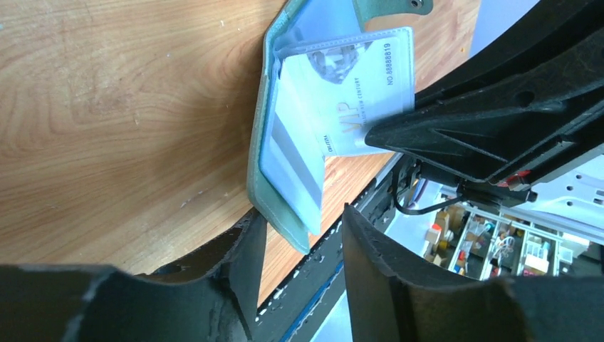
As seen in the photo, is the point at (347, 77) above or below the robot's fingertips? above
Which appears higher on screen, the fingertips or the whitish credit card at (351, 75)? the whitish credit card at (351, 75)
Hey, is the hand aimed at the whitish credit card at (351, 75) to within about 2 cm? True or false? false
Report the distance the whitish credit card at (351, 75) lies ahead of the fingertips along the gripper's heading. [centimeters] 5.3 cm
